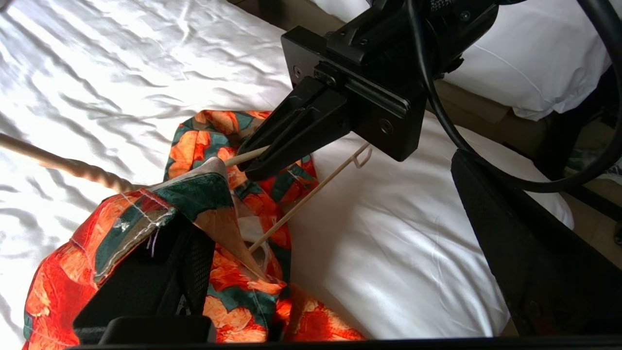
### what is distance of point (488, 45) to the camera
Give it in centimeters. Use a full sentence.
In this image, the depth of point (488, 45) is roughly 82.3cm.

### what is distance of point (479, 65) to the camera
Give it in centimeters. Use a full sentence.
In this image, the depth of point (479, 65) is roughly 87.3cm.

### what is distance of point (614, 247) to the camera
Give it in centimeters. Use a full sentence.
In this image, the depth of point (614, 247) is roughly 92.2cm.

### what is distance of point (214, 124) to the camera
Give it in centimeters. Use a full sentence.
In this image, the depth of point (214, 124) is roughly 44.2cm.

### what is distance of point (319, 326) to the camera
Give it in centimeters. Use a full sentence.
In this image, the depth of point (319, 326) is roughly 31.1cm.

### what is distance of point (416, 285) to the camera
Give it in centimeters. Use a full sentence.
In this image, the depth of point (416, 285) is roughly 34.4cm.

